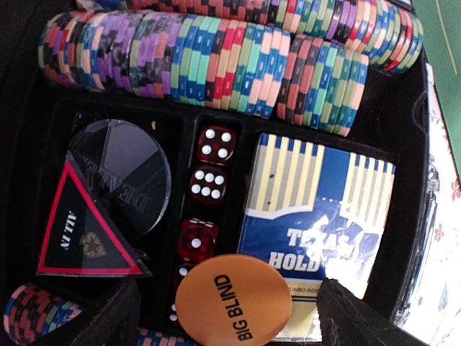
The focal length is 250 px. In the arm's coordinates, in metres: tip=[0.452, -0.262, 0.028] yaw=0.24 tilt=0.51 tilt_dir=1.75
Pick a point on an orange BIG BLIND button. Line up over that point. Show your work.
Orange BIG BLIND button: at (234, 299)
Going straight down, the gripper lands at: (229, 294)
Gap right in the image ≈ 0.002 m
Gap up in the image ≈ 0.000 m
Image right, in the arm's axes = (cos(yaw), sin(yaw)) = (cos(0.24), sin(0.24)) = (0.971, 0.238)
Image up, in the arm's axes = (-sin(yaw), cos(yaw)) = (-0.238, 0.971)
Move = gap right * image right + gap up * image up = 0.002 * (0.971, 0.238) + 0.000 * (-0.238, 0.971) = (0.002, 0.000) m
Goal = tip + move = (0.452, -0.262) + (0.002, 0.000) = (0.454, -0.262) m
Distance to move = sqrt(0.002^2 + 0.000^2) = 0.002 m
Lined up to begin with (within 0.02 m)? 0.002 < 0.02, so yes
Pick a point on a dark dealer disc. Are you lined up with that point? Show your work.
Dark dealer disc: at (122, 162)
Going straight down, the gripper lands at: (229, 294)
Gap right in the image ≈ -0.049 m
Gap up in the image ≈ 0.056 m
Image right, in the arm's axes = (cos(yaw), sin(yaw)) = (cos(0.24), sin(0.24)) = (0.971, 0.238)
Image up, in the arm's axes = (-sin(yaw), cos(yaw)) = (-0.238, 0.971)
Move = gap right * image right + gap up * image up = -0.049 * (0.971, 0.238) + 0.056 * (-0.238, 0.971) = (-0.061, 0.043) m
Goal = tip + move = (0.452, -0.262) + (-0.061, 0.043) = (0.391, -0.219) m
Distance to move = sqrt((-0.061)^2 + 0.043^2) = 0.075 m
Lined up (within 0.02 m)? 0.075 >= 0.02, so no
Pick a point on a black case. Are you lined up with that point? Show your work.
Black case: at (42, 117)
Going straight down, the gripper lands at: (229, 294)
Gap right in the image ≈ -0.089 m
Gap up in the image ≈ 0.077 m
Image right, in the arm's axes = (cos(yaw), sin(yaw)) = (cos(0.24), sin(0.24)) = (0.971, 0.238)
Image up, in the arm's axes = (-sin(yaw), cos(yaw)) = (-0.238, 0.971)
Move = gap right * image right + gap up * image up = -0.089 * (0.971, 0.238) + 0.077 * (-0.238, 0.971) = (-0.105, 0.054) m
Goal = tip + move = (0.452, -0.262) + (-0.105, 0.054) = (0.347, -0.208) m
Distance to move = sqrt((-0.105)^2 + 0.054^2) = 0.118 m
Lined up (within 0.02 m)? 0.118 >= 0.02, so no
